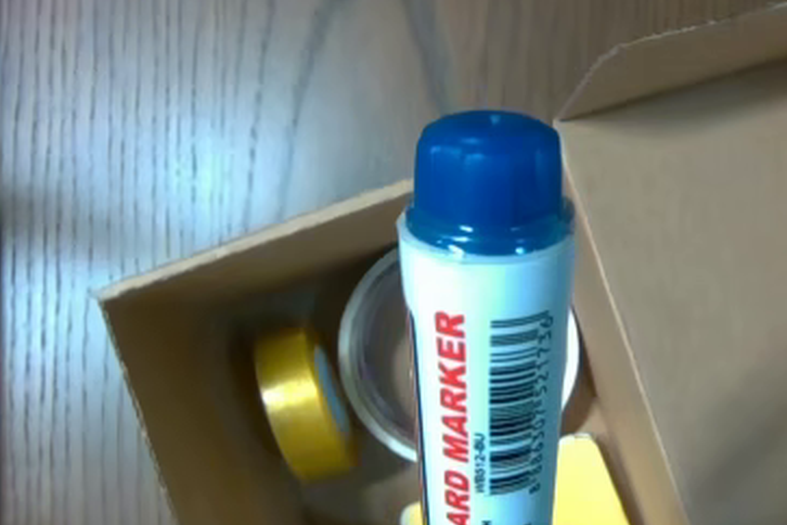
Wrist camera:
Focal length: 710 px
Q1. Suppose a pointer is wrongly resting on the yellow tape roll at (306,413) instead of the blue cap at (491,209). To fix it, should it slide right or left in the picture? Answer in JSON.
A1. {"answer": "right"}

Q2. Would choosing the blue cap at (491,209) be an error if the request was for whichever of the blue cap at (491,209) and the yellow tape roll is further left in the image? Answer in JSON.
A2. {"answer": "yes"}

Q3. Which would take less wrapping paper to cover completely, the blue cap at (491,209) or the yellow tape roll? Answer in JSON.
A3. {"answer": "the blue cap"}

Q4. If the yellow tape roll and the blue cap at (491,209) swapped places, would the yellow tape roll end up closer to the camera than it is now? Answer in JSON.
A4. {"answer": "yes"}

